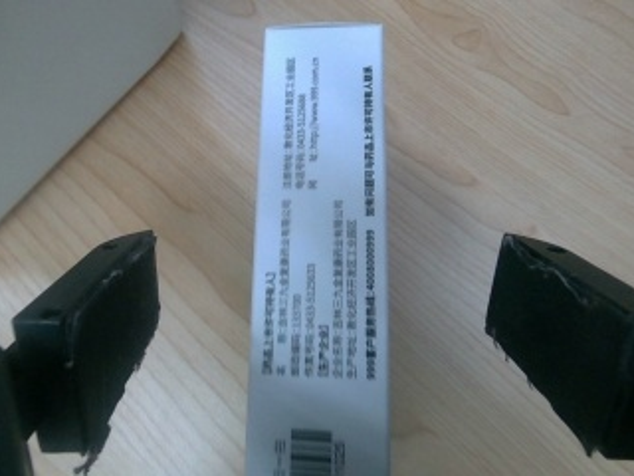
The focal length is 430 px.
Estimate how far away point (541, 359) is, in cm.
7.9
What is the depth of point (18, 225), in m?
0.191
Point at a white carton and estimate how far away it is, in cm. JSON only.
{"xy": [317, 427], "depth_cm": 9.3}
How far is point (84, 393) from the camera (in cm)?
6.8
